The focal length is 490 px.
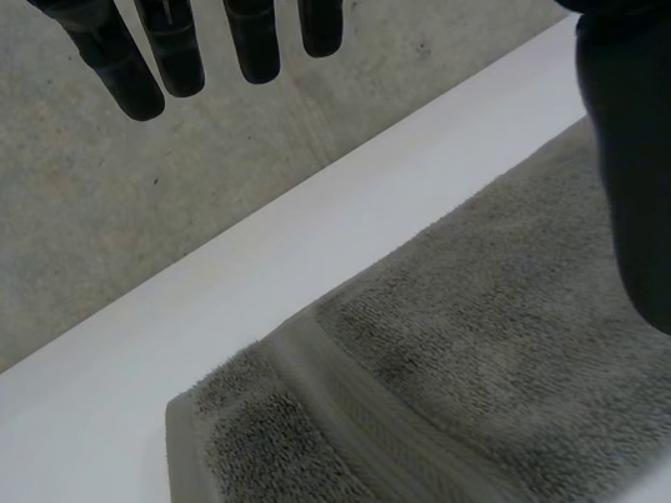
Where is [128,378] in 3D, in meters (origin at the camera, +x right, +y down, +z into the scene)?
(-0.171, 0.105, 0.406)

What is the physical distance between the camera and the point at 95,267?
59.8cm

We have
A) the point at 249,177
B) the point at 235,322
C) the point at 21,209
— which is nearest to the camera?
the point at 235,322

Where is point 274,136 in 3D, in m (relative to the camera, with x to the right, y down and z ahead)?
(-0.082, -0.153, 0.649)

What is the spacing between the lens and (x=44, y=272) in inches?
22.70

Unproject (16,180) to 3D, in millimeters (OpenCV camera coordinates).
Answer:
(-357, -80, 543)

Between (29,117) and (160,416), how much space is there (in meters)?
0.395

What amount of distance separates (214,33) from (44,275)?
0.355 m

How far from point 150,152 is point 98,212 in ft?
0.312

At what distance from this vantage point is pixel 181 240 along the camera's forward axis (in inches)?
24.85

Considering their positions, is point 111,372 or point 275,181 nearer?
point 111,372

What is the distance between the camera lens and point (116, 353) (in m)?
0.462

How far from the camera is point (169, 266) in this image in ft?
2.061

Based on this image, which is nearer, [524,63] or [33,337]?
[33,337]

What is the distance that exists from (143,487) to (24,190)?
0.419 m

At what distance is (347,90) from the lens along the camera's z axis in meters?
0.675

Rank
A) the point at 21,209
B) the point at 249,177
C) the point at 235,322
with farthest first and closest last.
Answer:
the point at 249,177, the point at 21,209, the point at 235,322

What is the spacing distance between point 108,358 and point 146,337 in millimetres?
41

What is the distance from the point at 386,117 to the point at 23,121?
45.7cm

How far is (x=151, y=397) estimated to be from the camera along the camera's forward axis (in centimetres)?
36.1

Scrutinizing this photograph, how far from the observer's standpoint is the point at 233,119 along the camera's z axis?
622 millimetres

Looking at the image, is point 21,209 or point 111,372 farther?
point 21,209

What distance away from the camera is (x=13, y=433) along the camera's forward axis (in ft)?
1.381
